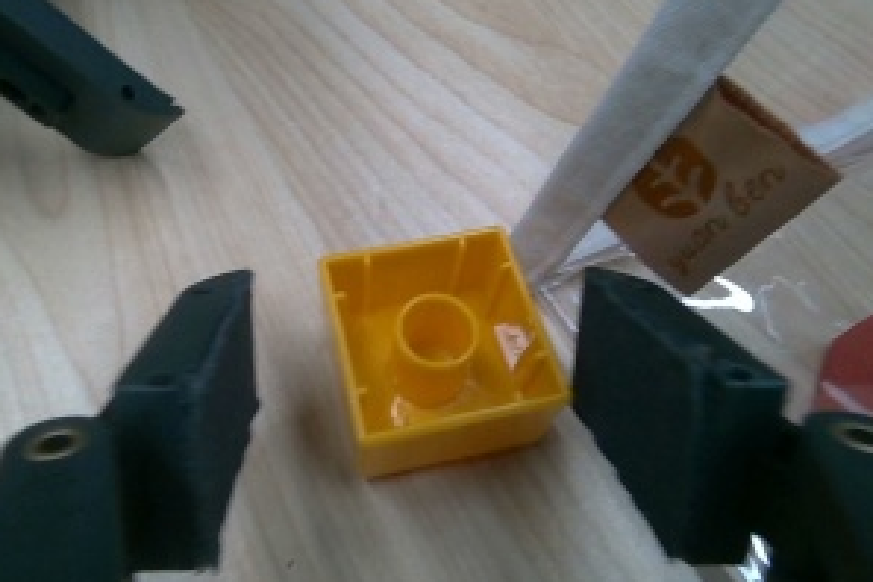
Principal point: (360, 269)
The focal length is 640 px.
[request] What are the coordinates, in centimeters, of the brown tag in a camera-centered frame with axes x right, y down, z forward?
[reply] (4.7, -1.1, 8.3)
